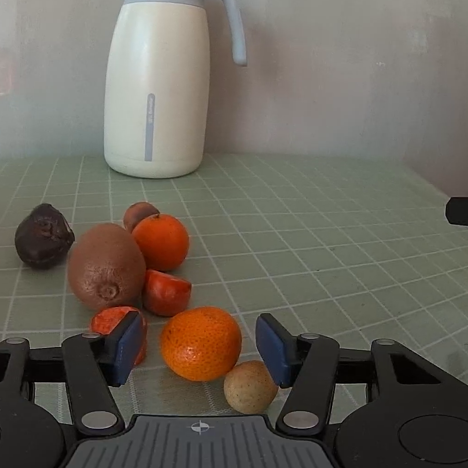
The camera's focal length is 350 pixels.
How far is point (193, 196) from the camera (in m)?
0.366
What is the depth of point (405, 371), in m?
0.078
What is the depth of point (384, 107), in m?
0.565
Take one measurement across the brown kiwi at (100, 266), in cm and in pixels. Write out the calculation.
True size ≈ 4.5 cm
Edge pixels: (67, 272), (144, 260)
Size in the image = √((144 - 67)² + (272 - 260)²) = 78 px
